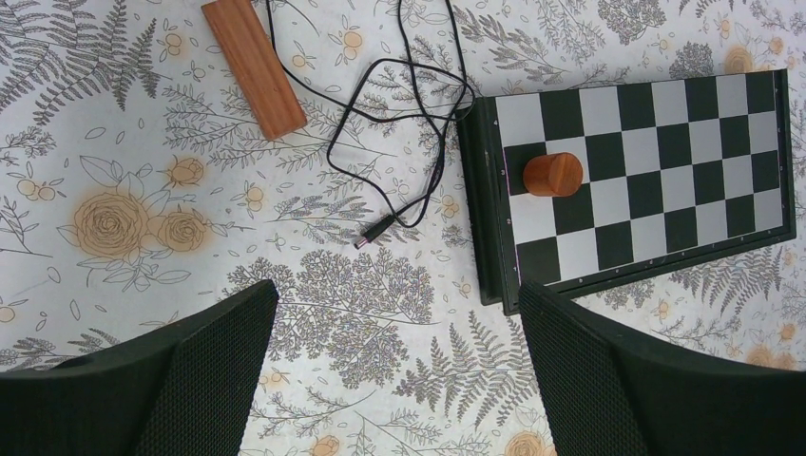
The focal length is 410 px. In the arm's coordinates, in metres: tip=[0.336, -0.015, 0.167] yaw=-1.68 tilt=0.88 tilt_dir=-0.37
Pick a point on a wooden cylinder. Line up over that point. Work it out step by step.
Wooden cylinder: at (552, 173)
Where the gripper would land: (337, 252)
Gap right in the image ≈ 0.131 m
Gap up in the image ≈ 0.056 m
Image right, in the arm's axes = (cos(yaw), sin(yaw)) = (cos(-1.68), sin(-1.68)) = (-0.109, -0.994)
Image up, in the arm's axes = (-sin(yaw), cos(yaw)) = (0.994, -0.109)
Move = gap right × image right + gap up × image up = 0.131 × (-0.109, -0.994) + 0.056 × (0.994, -0.109) = (0.041, -0.136) m
Target = tip + move = (0.336, -0.015) + (0.041, -0.136) = (0.377, -0.151) m
Distance to move = √(0.041² + (-0.136)²) = 0.142 m
Lined up to begin with (within 0.02 m)? 0.142 ≥ 0.02, so no
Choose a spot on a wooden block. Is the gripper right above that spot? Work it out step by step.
Wooden block: at (233, 21)
Where the gripper would land: (337, 252)
Gap right in the image ≈ -0.070 m
Gap up in the image ≈ 0.149 m
Image right, in the arm's axes = (cos(yaw), sin(yaw)) = (cos(-1.68), sin(-1.68)) = (-0.109, -0.994)
Image up, in the arm's axes = (-sin(yaw), cos(yaw)) = (0.994, -0.109)
Move = gap right × image right + gap up × image up = -0.070 × (-0.109, -0.994) + 0.149 × (0.994, -0.109) = (0.156, 0.053) m
Target = tip + move = (0.336, -0.015) + (0.156, 0.053) = (0.492, 0.038) m
Distance to move = √(0.156² + 0.053²) = 0.165 m
Lined up (within 0.02 m)? 0.165 ≥ 0.02, so no
